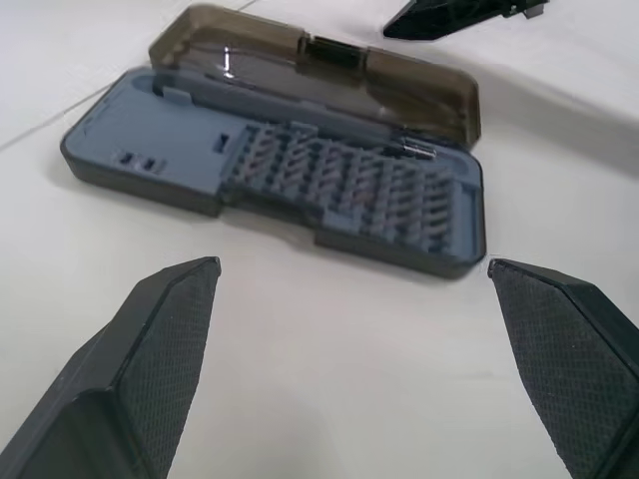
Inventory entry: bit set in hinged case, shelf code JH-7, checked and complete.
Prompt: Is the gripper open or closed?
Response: It is open.

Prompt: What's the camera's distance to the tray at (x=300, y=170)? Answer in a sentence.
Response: The range from the camera to the tray at (x=300, y=170) is 19.4 cm.

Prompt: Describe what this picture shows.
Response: An open blue-grey case holding rows of small bits lies on a white surface, with two dark gripper fingers in the foreground and part of a black object at the top edge.

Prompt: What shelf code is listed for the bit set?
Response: JH-7

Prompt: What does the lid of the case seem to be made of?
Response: It seems to be made of see-through, smoky brown plastic.

